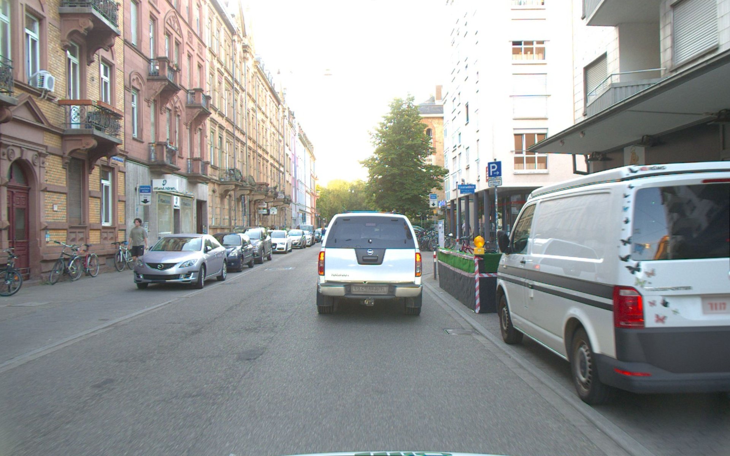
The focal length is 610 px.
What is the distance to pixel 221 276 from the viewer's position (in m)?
19.4

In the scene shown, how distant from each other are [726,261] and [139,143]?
24.5 meters

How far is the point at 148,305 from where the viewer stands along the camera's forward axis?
12.9 m

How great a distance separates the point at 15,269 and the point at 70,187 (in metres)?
5.35

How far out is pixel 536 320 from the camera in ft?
23.5

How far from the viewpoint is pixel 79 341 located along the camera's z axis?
8.85 meters

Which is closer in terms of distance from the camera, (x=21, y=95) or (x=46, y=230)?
(x=21, y=95)

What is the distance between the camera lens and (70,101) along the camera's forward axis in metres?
18.6

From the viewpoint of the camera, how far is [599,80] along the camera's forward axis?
691 inches

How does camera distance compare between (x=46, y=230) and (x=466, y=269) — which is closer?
(x=466, y=269)

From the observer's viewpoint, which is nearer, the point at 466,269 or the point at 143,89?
the point at 466,269

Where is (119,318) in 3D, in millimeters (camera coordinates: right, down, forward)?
(-4516, 1612, 11032)

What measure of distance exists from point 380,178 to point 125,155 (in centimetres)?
3230

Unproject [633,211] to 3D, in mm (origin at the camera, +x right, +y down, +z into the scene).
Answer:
(2040, -93, 4768)

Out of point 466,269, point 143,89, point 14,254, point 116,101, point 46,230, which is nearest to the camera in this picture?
point 466,269

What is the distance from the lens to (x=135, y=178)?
2489cm

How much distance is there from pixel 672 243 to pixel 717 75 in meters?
5.63

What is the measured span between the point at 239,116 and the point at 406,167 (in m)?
14.5

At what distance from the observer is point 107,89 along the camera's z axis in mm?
23140

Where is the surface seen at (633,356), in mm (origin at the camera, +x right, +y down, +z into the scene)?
(1993, 955, 4657)

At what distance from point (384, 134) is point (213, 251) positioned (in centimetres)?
3713

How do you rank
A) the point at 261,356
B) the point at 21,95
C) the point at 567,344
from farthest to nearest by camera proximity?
the point at 21,95
the point at 261,356
the point at 567,344

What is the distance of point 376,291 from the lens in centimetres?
990
